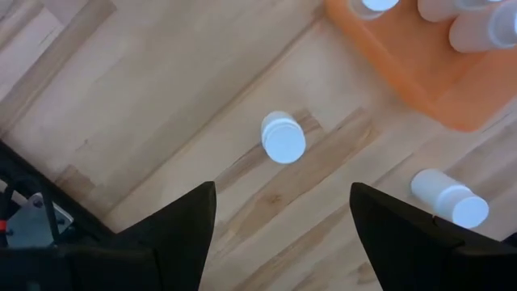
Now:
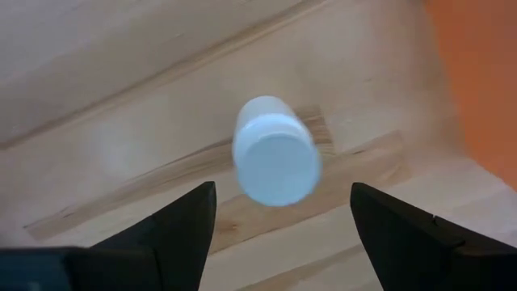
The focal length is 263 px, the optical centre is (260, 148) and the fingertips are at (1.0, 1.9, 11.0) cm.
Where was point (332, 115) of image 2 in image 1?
[315, 110]
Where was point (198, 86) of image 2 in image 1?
[235, 118]
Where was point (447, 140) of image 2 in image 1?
[395, 104]
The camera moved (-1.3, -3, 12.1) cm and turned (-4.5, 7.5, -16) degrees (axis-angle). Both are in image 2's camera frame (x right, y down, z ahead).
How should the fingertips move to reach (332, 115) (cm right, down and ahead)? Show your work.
In image 1: (315, 110)
Lens distortion: small
With the camera's turn undone = (315, 110) rotated by (4.5, -7.5, 16) degrees = (292, 102)
Disparity in x = 292 − 332 = -40 px
Pixels from centre = 292 − 260 = 32 px
Depth = (focal length × move right − pixels from centre × move ahead) ÷ disparity = (263 × (-1.3) − 32 × 12.1) ÷ (-40) = (-341.9 − 387.2) ÷ (-40) = -729.1 ÷ (-40) = 18.2 cm
Right of the camera = (x − centre x) × depth ÷ focal length = (332 − 260) × 18.2 ÷ 263 = 5.0 cm
Down from the camera = (y − centre y) × depth ÷ focal length = (115 − 148) × 18.2 ÷ 263 = -2.3 cm
Offset = (right, down, depth) − fingertips = (5.0, -2.3, 18.2) − (1.0, 1.9, 11.0) = (4.0, -4.2, 7.2) cm
Is that point where the fingertips would close? no
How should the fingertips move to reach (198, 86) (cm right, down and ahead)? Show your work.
In image 1: (235, 118)
Lens distortion: small
With the camera's turn undone = (235, 118) rotated by (4.5, -7.5, 16) degrees = (212, 85)
Disparity in x = 212 − 198 = 14 px
Pixels from centre = 212 − 260 = -48 px
Depth = (focal length × move right − pixels from centre × move ahead) ÷ disparity = (263 × (-1.3) − (-48) × 12.1) ÷ 14 = (-341.9 − (-580.8)) ÷ 14 = 238.9 ÷ 14 = 17.1 cm
Right of the camera = (x − centre x) × depth ÷ focal length = (198 − 260) × 17.1 ÷ 263 = -4.0 cm
Down from the camera = (y − centre y) × depth ÷ focal length = (86 − 148) × 17.1 ÷ 263 = -4.0 cm
Offset = (right, down, depth) − fingertips = (-4.0, -4.0, 17.1) − (1.0, 1.9, 11.0) = (-5.0, -5.9, 6.1) cm
Is that point where the fingertips would close? no
